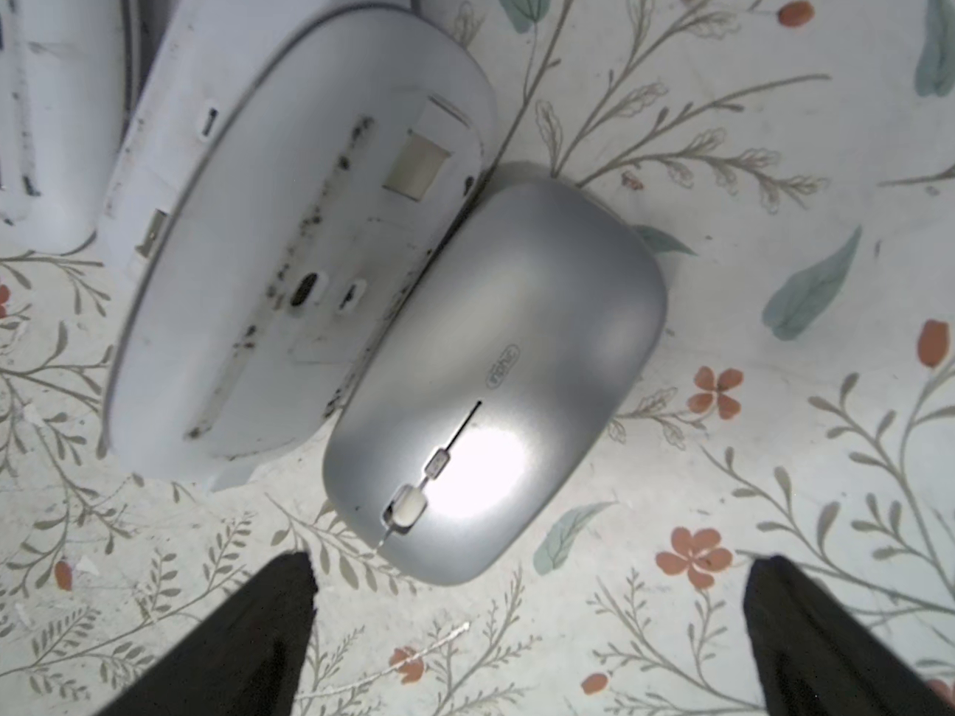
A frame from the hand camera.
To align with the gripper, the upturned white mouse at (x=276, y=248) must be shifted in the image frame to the right.
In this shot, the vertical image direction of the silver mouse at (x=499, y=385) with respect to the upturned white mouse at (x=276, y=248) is down.
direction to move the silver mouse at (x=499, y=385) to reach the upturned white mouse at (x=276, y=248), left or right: left
